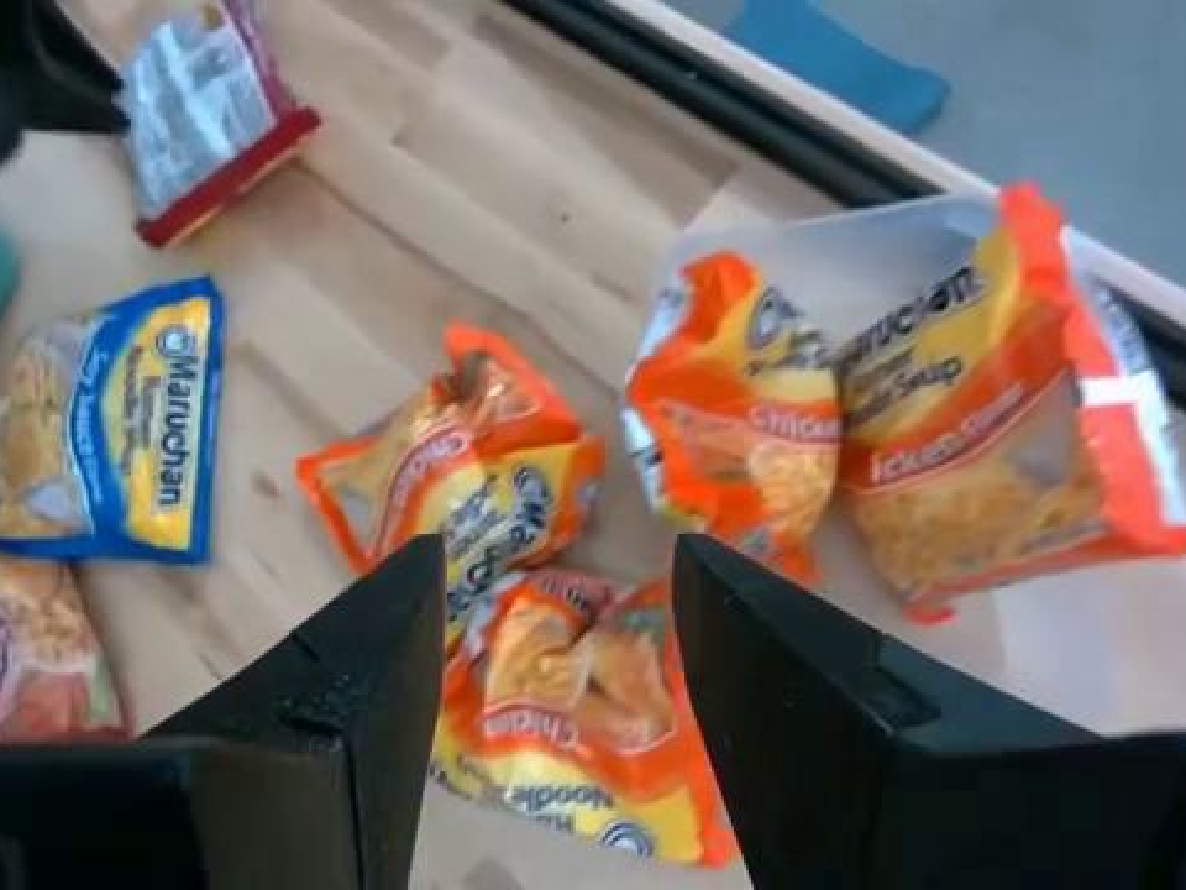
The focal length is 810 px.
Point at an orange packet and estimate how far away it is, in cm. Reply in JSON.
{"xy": [730, 419], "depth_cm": 28.1}
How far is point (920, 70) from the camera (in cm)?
121.6
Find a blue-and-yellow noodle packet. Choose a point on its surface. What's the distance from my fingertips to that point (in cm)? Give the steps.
Where the fingertips would meet: pixel (579, 580), depth ≈ 10.9 cm
Blue-and-yellow noodle packet: pixel (102, 448), depth ≈ 40.2 cm
Ahead = object depth − fingertip depth = 40.2 − 10.9 = 29.3 cm
Right of the fingertips ≈ -21.1 cm
Down from the fingertips ≈ -1.6 cm
Total distance = √(ahead² + right² + down²) = √(29.3² + (-21.1)² + (-1.6)²) = 36.1 cm
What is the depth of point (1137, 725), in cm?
29.1
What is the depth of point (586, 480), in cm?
32.3
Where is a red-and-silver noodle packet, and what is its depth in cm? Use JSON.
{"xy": [223, 124], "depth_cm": 41.4}
